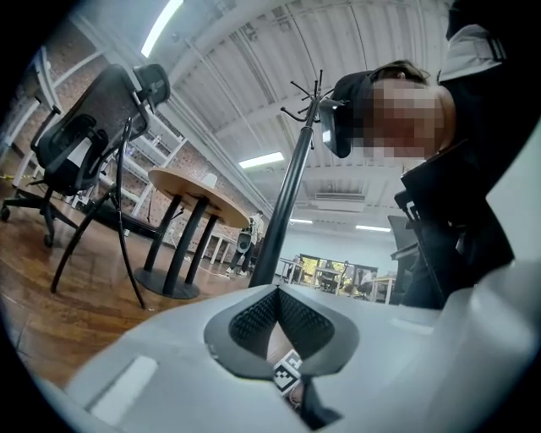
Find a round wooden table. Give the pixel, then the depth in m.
[190, 190], 0.73 metres
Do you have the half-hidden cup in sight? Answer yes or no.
No
